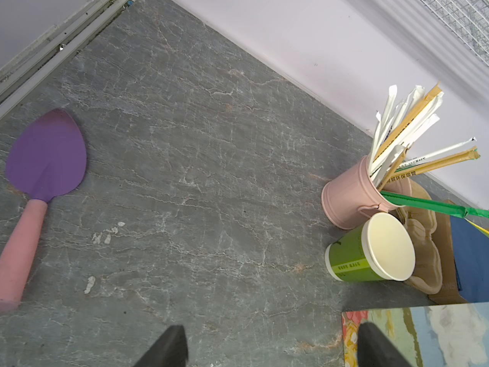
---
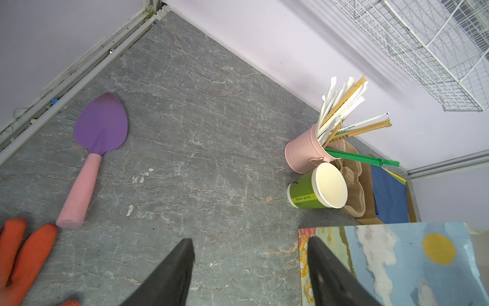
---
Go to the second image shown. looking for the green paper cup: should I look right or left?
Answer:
Right.
